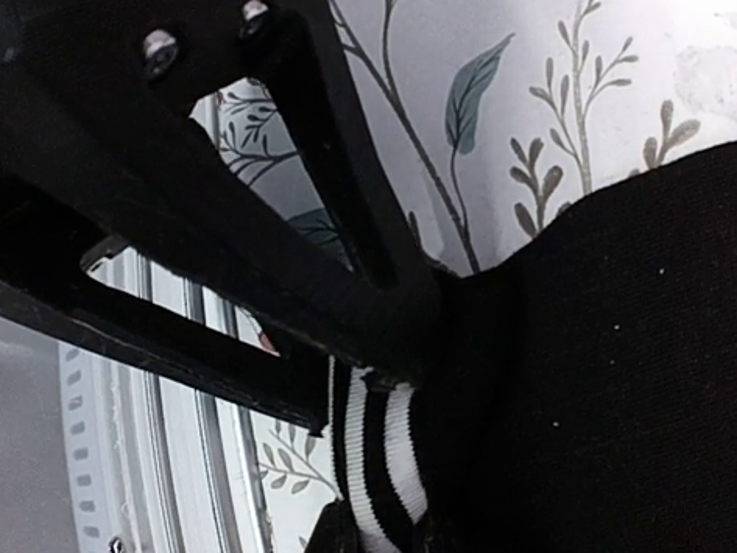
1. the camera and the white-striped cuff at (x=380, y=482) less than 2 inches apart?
no
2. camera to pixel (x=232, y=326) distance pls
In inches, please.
5.7
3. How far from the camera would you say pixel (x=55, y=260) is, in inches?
3.3
